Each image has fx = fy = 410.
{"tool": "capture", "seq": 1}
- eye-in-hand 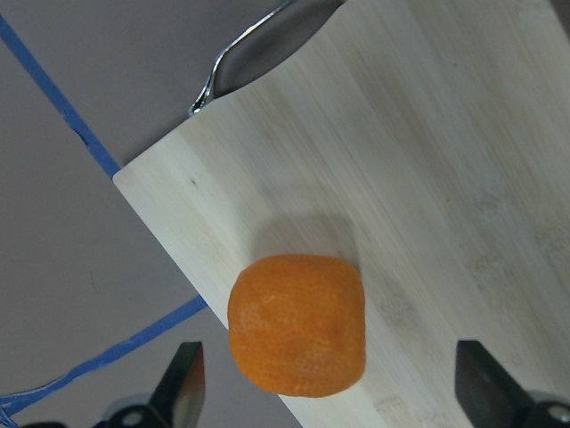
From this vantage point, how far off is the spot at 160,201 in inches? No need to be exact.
10

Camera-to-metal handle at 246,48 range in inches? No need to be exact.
8

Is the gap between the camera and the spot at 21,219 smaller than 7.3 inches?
no

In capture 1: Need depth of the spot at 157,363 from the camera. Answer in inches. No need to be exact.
12

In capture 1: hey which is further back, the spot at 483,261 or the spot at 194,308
spot at 194,308

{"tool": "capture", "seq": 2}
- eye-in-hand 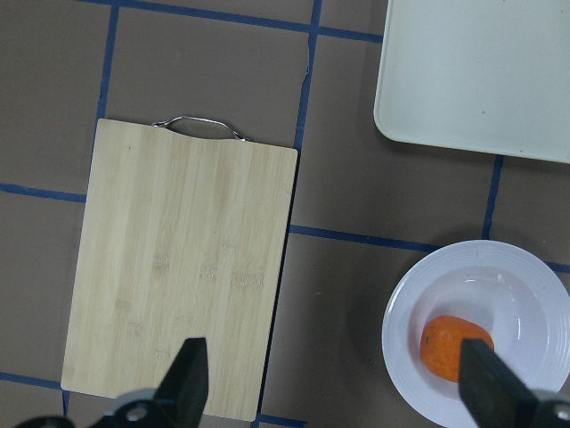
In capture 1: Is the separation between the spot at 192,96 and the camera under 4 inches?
no

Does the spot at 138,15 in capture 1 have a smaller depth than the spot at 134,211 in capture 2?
yes

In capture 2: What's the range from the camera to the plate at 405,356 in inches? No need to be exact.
19

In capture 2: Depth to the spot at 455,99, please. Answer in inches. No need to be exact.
19

